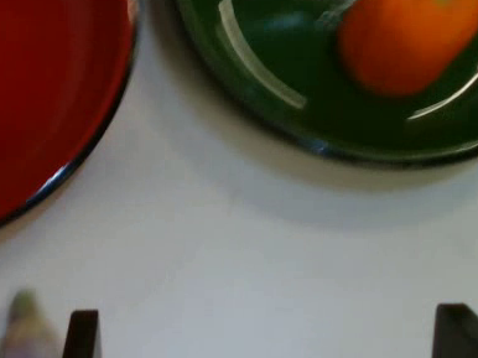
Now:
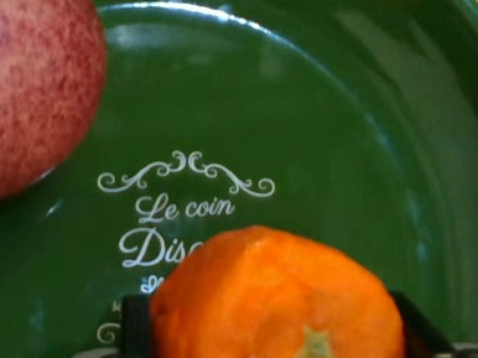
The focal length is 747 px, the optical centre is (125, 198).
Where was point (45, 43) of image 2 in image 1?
out of view
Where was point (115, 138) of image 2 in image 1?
out of view
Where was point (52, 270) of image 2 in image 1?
out of view
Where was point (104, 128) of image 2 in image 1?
out of view
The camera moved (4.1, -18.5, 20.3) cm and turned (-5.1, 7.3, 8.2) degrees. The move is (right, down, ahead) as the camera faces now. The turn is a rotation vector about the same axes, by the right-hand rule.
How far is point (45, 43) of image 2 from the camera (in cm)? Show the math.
Same point in image 1: out of view, so can't triangulate
Depth by eye: about 17.6 cm
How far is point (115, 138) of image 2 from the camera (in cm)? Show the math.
Same point in image 1: out of view, so can't triangulate
Depth by eye: about 22.6 cm
